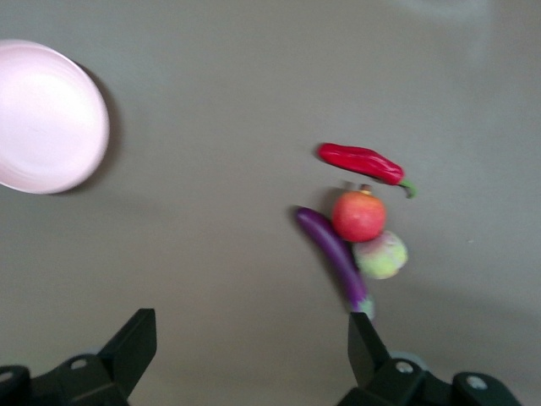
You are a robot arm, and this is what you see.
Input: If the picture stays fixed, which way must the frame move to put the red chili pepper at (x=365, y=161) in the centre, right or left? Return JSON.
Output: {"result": "right"}
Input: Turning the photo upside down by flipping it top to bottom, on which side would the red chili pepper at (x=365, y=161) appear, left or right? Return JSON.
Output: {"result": "right"}
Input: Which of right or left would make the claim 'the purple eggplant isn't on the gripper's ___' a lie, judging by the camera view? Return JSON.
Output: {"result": "right"}
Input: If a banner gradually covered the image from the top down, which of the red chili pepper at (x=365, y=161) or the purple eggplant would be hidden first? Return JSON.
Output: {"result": "the red chili pepper"}
